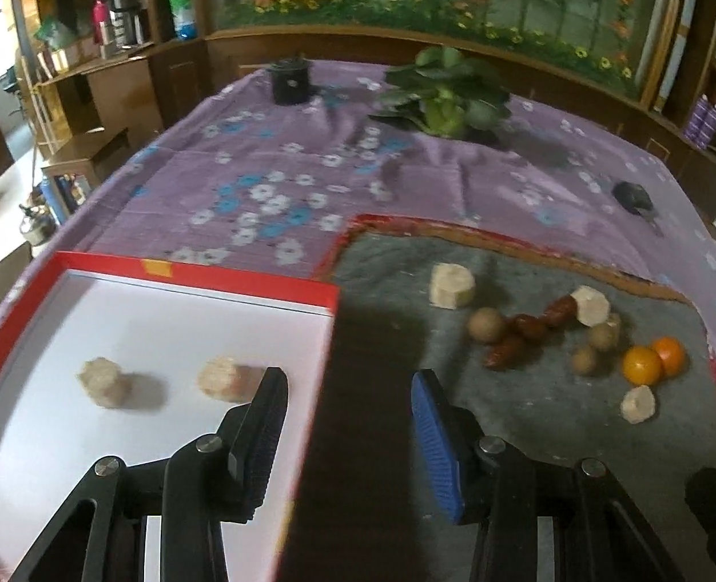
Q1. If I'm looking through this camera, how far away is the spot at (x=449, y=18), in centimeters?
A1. approximately 96.4 cm

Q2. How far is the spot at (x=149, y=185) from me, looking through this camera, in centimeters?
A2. approximately 33.1 cm

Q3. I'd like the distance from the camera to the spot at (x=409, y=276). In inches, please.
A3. approximately 10.1 in

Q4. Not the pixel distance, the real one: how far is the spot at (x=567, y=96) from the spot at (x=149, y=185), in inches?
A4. approximately 55.0 in

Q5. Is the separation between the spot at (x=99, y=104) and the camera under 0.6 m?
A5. no

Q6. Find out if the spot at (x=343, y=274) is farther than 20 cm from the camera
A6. yes

